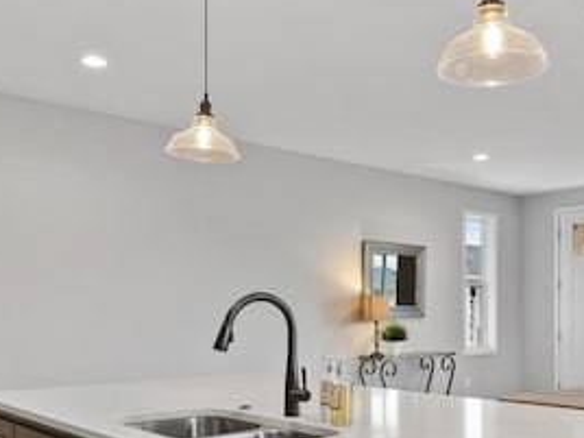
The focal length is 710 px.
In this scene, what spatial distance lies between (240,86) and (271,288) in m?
1.98

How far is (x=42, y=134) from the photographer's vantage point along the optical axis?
504cm

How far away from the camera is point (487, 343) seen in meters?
7.77

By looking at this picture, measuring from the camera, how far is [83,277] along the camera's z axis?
506cm

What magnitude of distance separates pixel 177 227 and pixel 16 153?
1191 millimetres

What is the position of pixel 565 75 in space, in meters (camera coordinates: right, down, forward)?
(1.61, -0.84, 4.14)

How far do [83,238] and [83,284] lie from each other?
0.31 metres

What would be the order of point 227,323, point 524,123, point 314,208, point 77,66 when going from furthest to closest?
point 314,208 > point 524,123 > point 77,66 > point 227,323

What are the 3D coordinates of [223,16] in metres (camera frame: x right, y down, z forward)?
(-0.30, -0.94, 3.58)

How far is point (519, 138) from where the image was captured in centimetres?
561

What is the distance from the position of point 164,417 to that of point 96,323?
3.00 meters

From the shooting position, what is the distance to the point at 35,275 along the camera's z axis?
489 centimetres

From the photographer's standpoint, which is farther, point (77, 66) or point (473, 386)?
point (473, 386)

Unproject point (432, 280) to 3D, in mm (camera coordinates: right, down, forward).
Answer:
(1473, 636, 7271)

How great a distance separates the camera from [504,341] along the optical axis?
310 inches

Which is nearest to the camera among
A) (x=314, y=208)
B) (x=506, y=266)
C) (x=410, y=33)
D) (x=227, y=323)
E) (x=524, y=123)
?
(x=227, y=323)

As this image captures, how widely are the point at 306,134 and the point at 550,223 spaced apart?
3600 mm

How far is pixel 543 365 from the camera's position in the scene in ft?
25.5

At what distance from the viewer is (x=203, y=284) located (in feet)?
18.5

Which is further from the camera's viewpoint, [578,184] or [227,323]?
[578,184]

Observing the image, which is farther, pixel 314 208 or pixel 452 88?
pixel 314 208

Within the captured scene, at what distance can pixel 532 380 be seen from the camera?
25.9 feet

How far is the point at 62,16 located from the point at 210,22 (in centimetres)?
68
